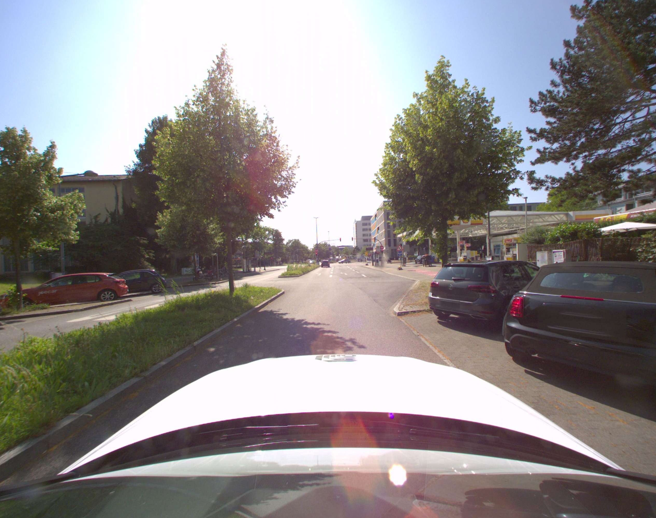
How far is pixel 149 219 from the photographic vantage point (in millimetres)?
31563

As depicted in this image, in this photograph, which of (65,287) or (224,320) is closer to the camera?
(224,320)

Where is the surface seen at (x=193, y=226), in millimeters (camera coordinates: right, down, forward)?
(-10493, -2491, 19888)

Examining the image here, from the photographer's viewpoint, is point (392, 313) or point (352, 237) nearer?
point (392, 313)

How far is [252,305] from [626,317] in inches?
294

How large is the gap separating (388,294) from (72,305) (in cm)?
1291

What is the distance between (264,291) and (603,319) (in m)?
9.86

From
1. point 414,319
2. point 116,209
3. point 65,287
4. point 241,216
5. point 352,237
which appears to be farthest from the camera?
point 352,237

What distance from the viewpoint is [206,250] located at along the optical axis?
20.8 metres

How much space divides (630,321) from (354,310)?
17.7 feet

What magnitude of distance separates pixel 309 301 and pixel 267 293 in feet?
6.70

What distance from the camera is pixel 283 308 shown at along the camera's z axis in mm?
8077

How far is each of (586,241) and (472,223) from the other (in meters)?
18.3

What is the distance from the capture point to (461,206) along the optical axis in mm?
7849

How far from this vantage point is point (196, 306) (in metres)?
7.27

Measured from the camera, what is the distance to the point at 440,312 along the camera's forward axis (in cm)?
627

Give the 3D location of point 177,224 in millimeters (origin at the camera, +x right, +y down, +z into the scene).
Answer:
(-11067, -2491, 18797)

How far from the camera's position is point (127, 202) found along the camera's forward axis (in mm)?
33054

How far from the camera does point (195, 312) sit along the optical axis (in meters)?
6.29

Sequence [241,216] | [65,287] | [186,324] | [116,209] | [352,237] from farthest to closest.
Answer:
[352,237] > [116,209] > [65,287] > [241,216] > [186,324]

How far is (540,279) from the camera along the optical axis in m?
3.52

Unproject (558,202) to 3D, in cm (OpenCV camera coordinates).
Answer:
(1071, -258, 1146)

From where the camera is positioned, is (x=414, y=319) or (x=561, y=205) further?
(x=561, y=205)
